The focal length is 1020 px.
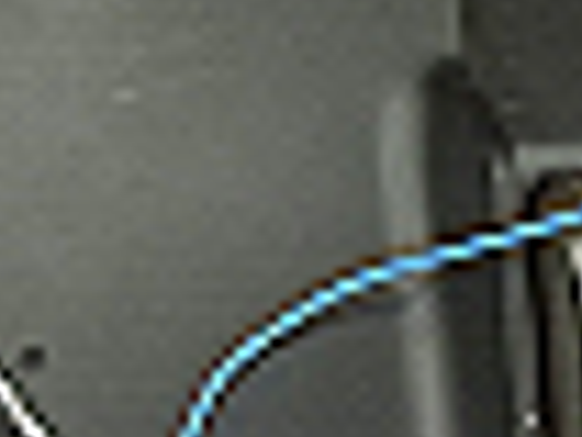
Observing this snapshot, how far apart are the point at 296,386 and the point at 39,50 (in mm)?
165

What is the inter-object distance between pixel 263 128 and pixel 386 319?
0.091 metres

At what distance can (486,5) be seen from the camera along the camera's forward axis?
0.457 m

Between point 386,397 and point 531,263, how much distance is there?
0.076 meters

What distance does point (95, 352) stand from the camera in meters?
0.402

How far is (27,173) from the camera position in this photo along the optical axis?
41.1cm

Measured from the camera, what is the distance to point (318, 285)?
40.5cm

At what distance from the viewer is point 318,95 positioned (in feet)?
1.371

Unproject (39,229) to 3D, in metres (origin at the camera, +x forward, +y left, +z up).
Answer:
(0.408, 0.093, -0.003)

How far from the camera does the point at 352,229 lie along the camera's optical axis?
40.9 cm

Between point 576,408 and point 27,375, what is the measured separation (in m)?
0.201

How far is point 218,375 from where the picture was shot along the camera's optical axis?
15.39 inches

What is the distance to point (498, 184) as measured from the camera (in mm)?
393

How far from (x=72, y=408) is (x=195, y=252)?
72mm

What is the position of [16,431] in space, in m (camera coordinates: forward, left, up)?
(0.406, 0.099, -0.078)

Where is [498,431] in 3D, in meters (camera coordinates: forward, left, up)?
(0.378, -0.077, -0.079)

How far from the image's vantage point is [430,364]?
391 mm
